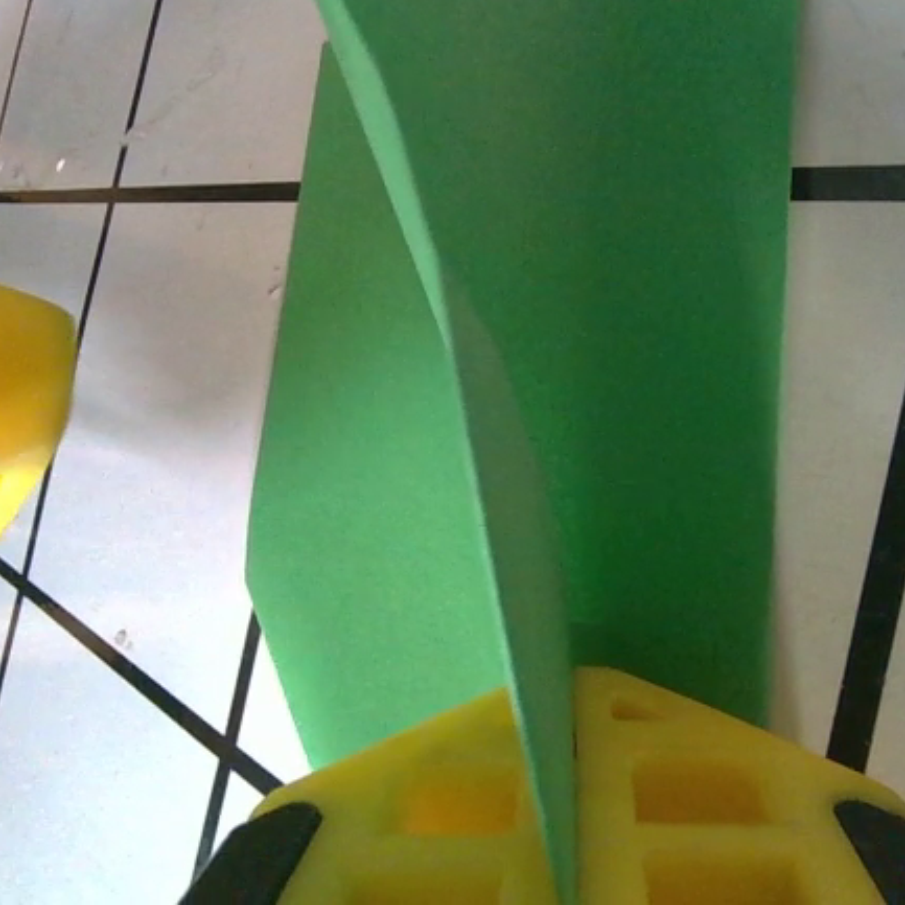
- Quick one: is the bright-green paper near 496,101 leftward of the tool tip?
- Yep.
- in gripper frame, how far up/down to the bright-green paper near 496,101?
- Up by 2.3 inches.
